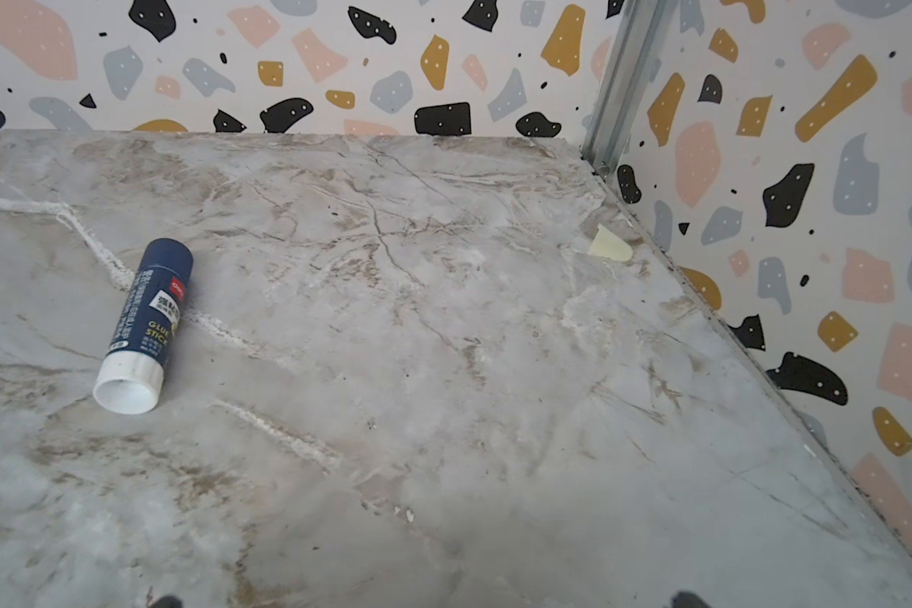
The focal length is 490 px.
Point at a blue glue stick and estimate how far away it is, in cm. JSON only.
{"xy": [144, 327], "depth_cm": 22.8}
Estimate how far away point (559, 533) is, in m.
0.206
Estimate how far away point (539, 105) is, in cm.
48.0
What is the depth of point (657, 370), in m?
0.277
